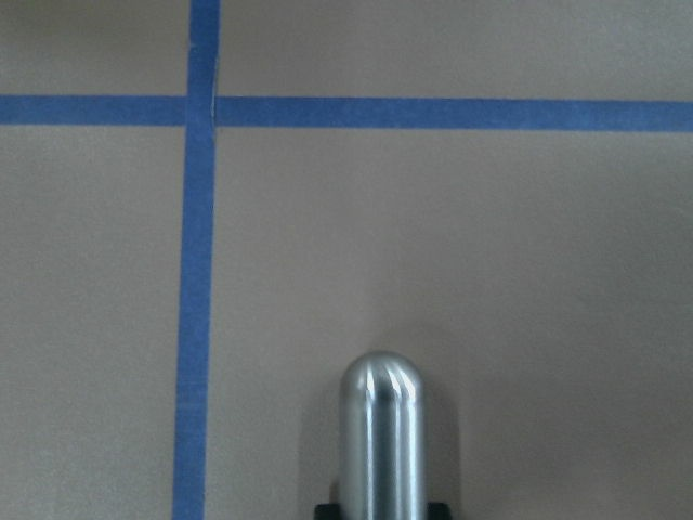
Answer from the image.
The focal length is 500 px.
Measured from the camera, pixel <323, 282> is 0.155 meters away.
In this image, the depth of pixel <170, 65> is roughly 0.159 meters.
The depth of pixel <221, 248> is 0.157 meters.
